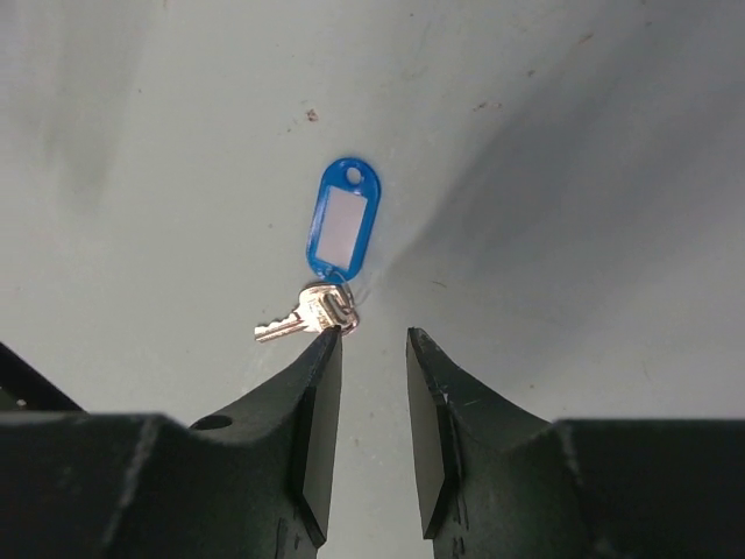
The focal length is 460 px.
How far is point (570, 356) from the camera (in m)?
0.162
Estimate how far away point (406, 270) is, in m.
0.170
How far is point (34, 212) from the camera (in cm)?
22.5
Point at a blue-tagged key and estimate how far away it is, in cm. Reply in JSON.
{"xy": [347, 200], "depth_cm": 16.5}
